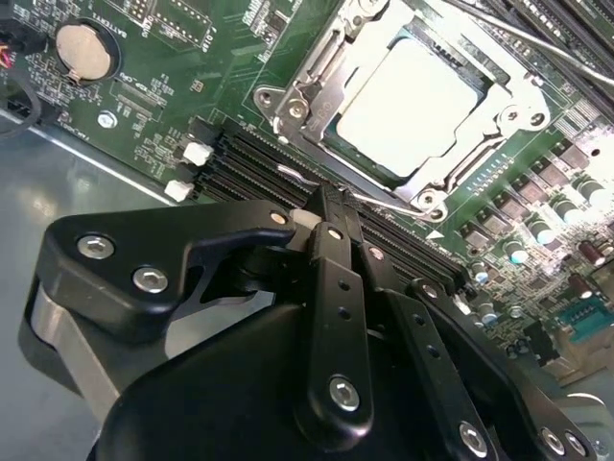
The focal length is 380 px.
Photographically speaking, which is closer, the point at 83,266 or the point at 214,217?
the point at 83,266

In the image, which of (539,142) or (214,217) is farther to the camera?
(539,142)

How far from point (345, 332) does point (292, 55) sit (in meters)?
0.11

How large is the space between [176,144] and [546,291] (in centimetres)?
20.3

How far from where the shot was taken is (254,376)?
6.6 cm

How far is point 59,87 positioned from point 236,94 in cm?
7.4

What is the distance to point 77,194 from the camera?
153 millimetres

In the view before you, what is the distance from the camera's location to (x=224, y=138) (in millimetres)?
149

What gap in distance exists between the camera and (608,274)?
18.9 centimetres

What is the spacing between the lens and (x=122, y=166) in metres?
0.17

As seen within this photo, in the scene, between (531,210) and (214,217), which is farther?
(531,210)

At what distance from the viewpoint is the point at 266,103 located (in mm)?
155

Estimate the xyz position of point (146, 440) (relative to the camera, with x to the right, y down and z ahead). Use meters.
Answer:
(-0.021, 0.028, 0.049)

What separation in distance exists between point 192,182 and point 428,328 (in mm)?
115

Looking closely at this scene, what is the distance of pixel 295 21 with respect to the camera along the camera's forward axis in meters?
0.14

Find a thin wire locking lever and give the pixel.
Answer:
(389, 206)

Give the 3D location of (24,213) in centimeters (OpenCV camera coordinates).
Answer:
(-12.5, -0.7, 16.7)

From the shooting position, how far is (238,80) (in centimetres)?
15.0

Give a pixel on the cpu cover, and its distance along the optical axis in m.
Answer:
(322, 75), 0.141 m
